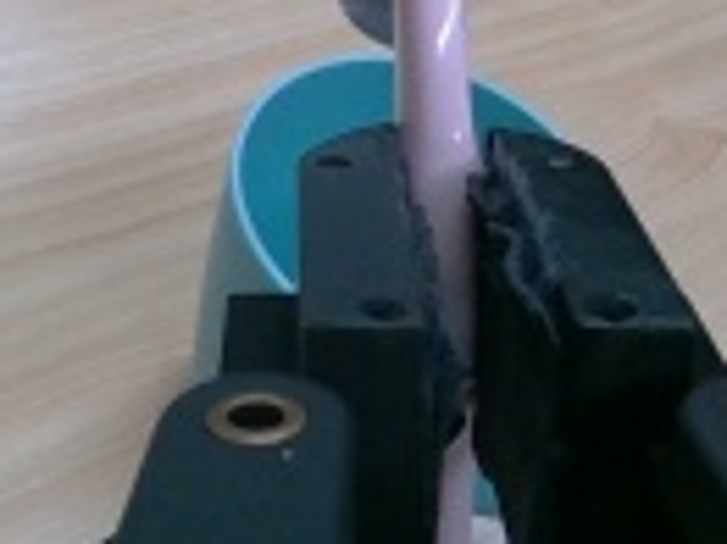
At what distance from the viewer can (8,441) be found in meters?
0.307

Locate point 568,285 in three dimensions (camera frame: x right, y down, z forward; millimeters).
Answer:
(14, 1, 81)

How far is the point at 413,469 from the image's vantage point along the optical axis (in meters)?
0.080

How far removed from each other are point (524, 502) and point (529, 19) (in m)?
0.411

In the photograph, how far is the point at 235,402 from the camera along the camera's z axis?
0.075 metres

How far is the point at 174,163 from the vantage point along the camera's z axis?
14.90 inches

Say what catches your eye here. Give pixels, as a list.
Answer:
- teal cup [274, 202]

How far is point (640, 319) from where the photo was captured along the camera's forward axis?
78 millimetres

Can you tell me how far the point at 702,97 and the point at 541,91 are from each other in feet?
0.238

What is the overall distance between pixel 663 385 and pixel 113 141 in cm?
31.9

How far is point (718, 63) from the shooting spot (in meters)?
0.495

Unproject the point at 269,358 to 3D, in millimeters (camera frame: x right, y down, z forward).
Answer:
(-7, 6, 88)

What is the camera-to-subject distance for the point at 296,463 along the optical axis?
70 millimetres

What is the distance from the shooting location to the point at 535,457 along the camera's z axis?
83 mm

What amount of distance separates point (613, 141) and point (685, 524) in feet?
1.261
